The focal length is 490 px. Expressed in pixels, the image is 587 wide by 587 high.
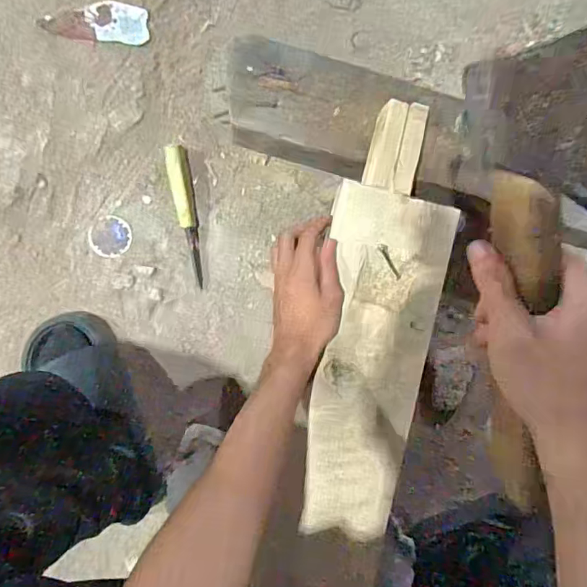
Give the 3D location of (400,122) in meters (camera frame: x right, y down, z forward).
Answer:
(0.121, -0.191, 0.553)

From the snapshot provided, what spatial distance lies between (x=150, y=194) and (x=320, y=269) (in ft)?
0.91

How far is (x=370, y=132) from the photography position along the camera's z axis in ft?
1.97

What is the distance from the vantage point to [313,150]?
607mm

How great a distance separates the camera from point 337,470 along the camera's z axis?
1.745 feet

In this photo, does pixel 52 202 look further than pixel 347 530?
Yes

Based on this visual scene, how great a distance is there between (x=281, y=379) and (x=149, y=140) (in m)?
0.39

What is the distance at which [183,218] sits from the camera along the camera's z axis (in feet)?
2.10

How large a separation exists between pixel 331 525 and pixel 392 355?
0.19 metres

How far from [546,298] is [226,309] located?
44.6 cm

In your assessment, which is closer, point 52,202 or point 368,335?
point 368,335

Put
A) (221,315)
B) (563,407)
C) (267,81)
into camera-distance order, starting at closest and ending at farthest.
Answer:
(563,407)
(267,81)
(221,315)

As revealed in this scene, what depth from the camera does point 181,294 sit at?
0.66 meters

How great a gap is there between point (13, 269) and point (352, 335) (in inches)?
17.58

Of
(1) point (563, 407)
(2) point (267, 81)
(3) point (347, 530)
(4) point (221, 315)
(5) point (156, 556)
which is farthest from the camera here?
(4) point (221, 315)

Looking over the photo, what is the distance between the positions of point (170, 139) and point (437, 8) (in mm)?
422

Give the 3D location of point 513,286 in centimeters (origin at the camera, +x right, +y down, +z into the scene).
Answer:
(13.0, -0.4, 29.1)

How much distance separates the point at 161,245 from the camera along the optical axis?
658mm

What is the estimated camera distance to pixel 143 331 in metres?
0.64

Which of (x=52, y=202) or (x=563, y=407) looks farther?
(x=52, y=202)

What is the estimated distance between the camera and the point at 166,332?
2.114 feet

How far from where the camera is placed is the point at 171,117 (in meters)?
0.66

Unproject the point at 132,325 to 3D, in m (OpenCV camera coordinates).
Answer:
(-0.209, 0.041, 0.638)
